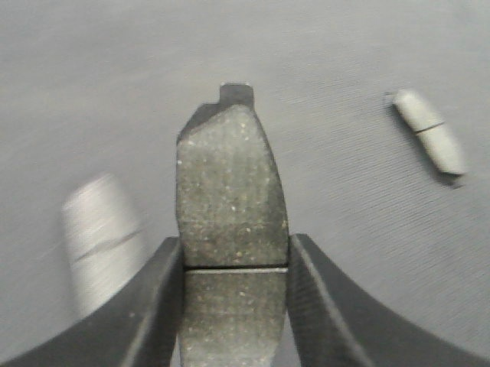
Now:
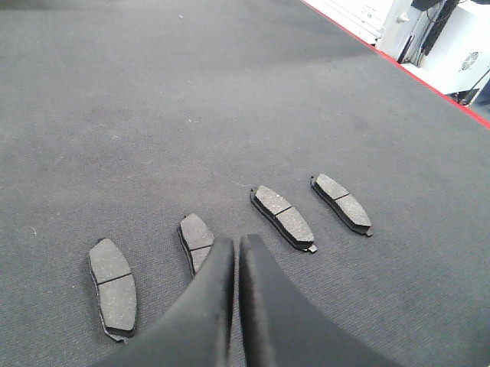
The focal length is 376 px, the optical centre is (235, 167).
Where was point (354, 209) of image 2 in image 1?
[445, 149]
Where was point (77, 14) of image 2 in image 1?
out of view
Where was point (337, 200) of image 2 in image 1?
[422, 133]
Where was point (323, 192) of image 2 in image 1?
[404, 119]
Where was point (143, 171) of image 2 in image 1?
[156, 71]
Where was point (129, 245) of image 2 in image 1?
[134, 185]
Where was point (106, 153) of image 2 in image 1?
[104, 38]
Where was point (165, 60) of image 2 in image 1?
out of view
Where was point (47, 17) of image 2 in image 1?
out of view
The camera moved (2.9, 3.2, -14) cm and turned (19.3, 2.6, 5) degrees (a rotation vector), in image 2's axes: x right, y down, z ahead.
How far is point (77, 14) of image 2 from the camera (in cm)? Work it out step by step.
In image 1: out of view, so can't triangulate
Depth ≈ 79.5 cm
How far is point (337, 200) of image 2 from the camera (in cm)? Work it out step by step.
In image 1: (422, 133)
Lens distortion: small
With the camera's turn undone = (422, 133) rotated by (-19.3, -2.6, -5) degrees = (406, 245)
Disparity in x = 406 − 337 = 69 px
Pixels from centre = 406 − 235 = 171 px
Depth = (focal length × move right − pixels from centre × move ahead) / disparity = (376 × 2.9 − 171 × (-14)) / 69 = (1090.4 − (-2394)) / 69 = 3484.4 / 69 = 50.5 cm
